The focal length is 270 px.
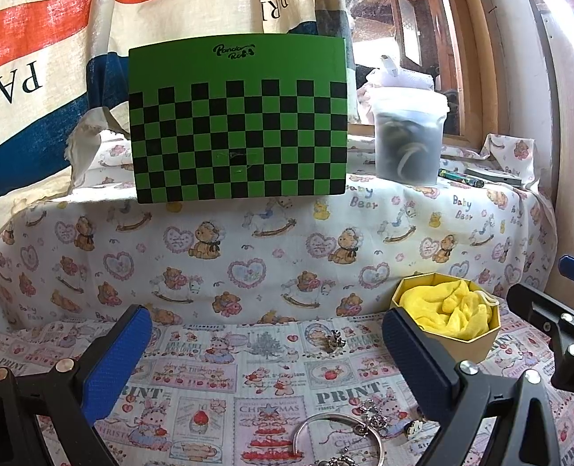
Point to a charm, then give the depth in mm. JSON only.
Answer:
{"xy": [338, 452], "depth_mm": 136}

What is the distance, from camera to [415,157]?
0.259m

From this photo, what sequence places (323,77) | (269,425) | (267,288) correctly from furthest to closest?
(267,288) > (323,77) > (269,425)

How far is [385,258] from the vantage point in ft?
0.886

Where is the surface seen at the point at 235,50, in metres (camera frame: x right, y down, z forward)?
(-0.035, -0.134, 0.165)

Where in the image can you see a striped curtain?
[44,65]

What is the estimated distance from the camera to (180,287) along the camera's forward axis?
0.815ft

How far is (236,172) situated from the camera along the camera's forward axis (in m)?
0.201

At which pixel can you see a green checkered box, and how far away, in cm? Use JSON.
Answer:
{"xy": [238, 123], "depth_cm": 18.7}

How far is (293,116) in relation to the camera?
0.190 meters

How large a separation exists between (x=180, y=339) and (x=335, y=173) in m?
0.209

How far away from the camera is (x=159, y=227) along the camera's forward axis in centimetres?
22.6

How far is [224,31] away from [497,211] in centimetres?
39.4

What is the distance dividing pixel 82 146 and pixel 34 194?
102 millimetres

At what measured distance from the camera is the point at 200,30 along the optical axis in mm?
239

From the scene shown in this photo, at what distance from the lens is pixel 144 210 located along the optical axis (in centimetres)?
22.0

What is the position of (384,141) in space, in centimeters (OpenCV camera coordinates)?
(10.8, -9.9, 27.3)

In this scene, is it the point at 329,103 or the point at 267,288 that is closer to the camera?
the point at 329,103

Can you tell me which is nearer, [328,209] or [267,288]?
[328,209]

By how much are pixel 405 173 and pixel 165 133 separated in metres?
0.234
